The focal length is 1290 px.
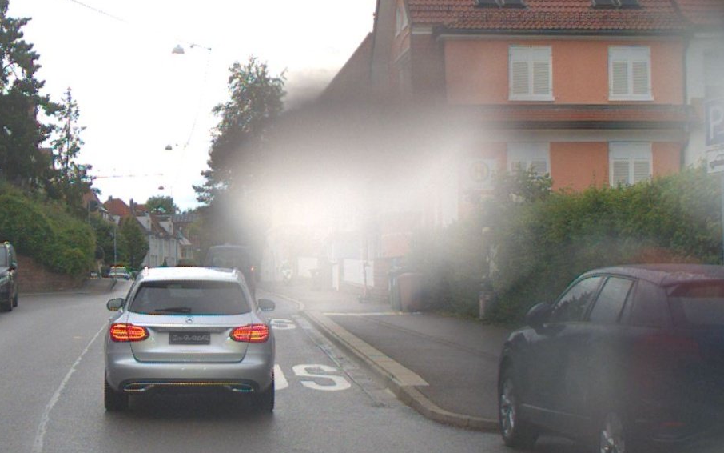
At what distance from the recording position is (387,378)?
1632 cm

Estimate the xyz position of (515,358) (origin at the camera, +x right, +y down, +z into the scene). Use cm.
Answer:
(133, 109, 1143)

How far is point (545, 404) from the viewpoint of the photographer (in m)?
10.3

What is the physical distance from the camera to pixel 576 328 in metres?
10.0

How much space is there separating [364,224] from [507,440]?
4596cm

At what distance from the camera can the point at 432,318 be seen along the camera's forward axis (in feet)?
94.4

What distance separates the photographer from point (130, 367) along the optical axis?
39.4 feet

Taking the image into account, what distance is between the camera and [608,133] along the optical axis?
43857 millimetres

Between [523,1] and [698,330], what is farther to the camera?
[523,1]

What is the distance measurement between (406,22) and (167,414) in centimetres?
3687

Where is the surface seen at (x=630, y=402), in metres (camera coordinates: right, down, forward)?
(1.70, 1.07, 8.42)

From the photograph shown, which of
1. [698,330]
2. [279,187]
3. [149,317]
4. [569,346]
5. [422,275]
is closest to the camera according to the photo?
[698,330]

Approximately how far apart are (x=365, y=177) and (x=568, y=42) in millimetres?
15811

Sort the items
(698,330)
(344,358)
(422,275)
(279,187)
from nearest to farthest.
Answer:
1. (698,330)
2. (344,358)
3. (422,275)
4. (279,187)

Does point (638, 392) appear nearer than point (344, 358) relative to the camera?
Yes

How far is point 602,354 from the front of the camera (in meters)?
8.80

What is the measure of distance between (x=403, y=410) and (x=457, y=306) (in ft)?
58.7

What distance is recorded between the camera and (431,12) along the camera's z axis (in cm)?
4404

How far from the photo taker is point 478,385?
15.0 meters

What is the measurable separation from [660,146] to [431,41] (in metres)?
8.28

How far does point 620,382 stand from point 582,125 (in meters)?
35.2

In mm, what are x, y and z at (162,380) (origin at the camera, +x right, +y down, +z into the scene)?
(-1884, 1388, 12077)

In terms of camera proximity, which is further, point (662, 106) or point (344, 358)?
point (662, 106)
